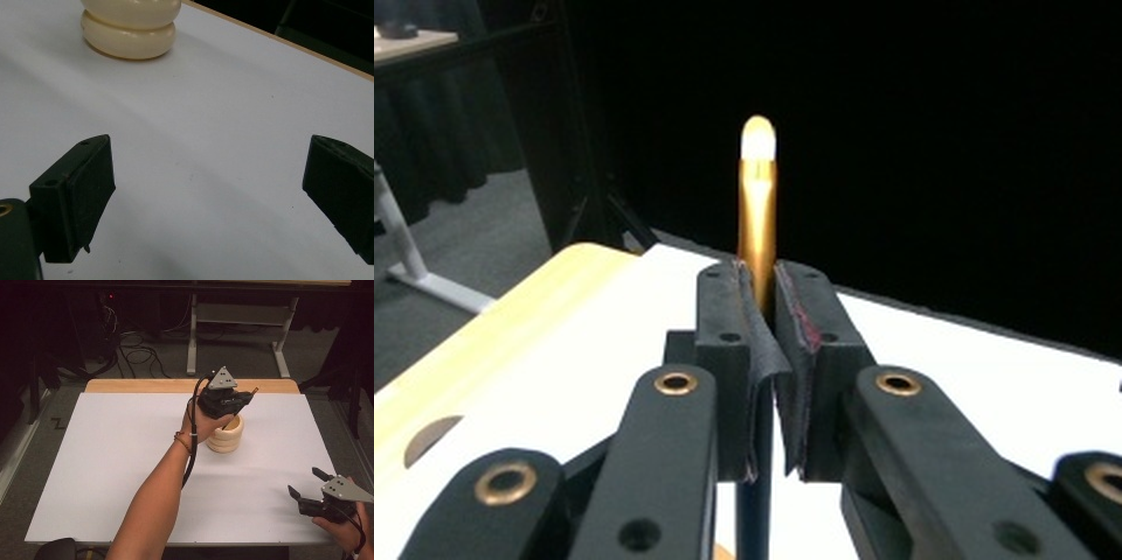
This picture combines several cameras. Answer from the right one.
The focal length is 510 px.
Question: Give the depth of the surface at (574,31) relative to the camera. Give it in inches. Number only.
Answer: 41.5

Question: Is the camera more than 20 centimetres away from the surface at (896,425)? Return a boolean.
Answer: False

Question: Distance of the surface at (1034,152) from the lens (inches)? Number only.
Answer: 30.0

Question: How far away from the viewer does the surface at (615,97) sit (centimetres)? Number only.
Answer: 114.4

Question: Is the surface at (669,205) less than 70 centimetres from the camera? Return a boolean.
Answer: False

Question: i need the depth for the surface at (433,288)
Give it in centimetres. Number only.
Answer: 145.5

